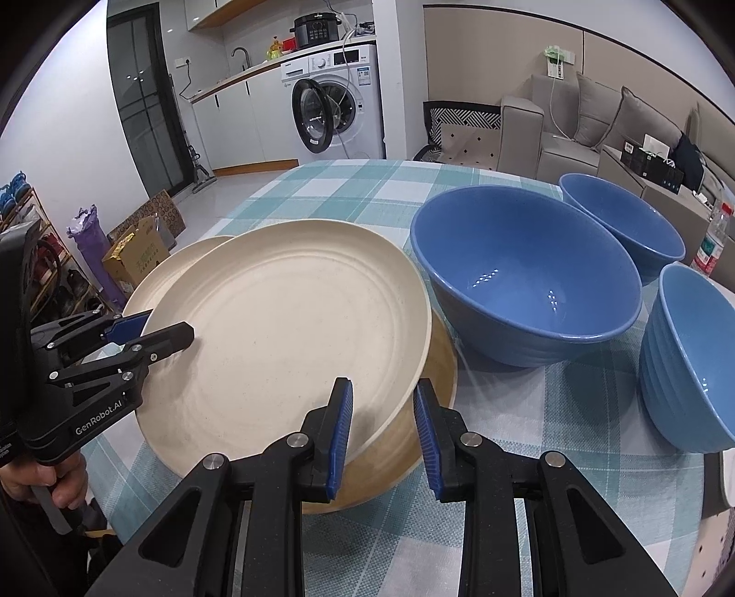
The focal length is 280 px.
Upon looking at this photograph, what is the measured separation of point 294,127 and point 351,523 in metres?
1.969

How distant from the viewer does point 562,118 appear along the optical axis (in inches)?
43.20

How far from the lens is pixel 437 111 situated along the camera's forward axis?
1.529m

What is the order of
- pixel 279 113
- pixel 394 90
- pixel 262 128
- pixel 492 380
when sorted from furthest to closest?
pixel 262 128
pixel 279 113
pixel 394 90
pixel 492 380

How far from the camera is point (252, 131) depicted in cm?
165.0

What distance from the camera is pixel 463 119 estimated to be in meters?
1.517

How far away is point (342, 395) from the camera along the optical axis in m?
0.105

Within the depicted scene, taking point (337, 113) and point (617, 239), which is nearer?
point (617, 239)

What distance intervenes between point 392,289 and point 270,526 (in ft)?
0.482

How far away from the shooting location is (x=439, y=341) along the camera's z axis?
18.1 centimetres

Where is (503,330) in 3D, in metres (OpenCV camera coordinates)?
(0.058, 0.006, 0.125)

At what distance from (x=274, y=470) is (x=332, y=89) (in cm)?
173.4

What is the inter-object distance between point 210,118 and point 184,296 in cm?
258.1

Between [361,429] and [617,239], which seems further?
[617,239]

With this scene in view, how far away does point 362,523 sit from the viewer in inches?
5.29

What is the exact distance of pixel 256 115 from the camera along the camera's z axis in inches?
60.21

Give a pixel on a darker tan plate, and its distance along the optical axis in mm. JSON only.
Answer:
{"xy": [397, 447], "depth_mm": 144}

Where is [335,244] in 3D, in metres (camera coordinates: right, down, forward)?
(-0.034, -0.054, 0.204)
